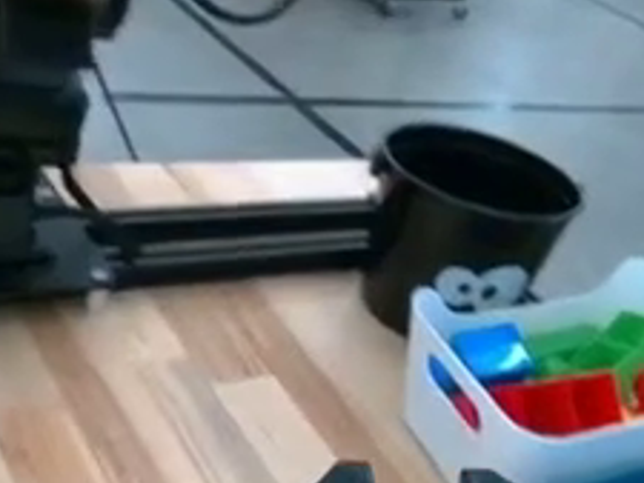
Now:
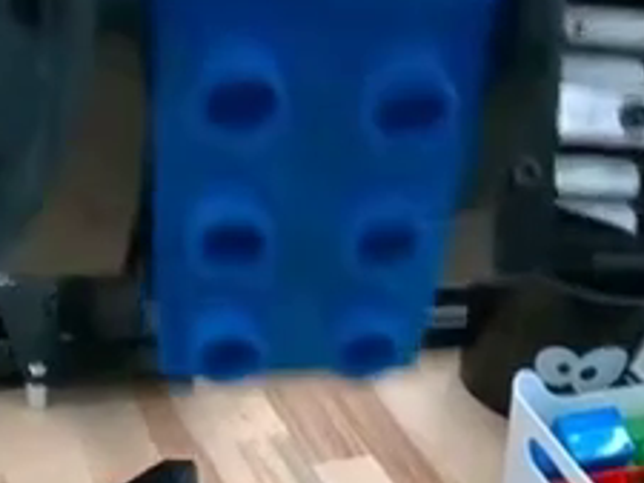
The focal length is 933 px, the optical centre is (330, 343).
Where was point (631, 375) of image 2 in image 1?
[529, 294]
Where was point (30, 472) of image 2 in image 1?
out of view
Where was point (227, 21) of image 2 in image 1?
moved
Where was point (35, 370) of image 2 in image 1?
out of view
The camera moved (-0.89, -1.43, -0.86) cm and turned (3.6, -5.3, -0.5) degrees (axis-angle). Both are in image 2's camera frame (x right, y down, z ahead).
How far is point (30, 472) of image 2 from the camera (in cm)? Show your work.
In image 1: out of view, so can't triangulate
Depth by eye ≈ 51.2 cm
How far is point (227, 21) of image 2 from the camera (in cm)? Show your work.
In image 1: it moved, so can't triangulate
Depth by eye ≈ 8.7 cm
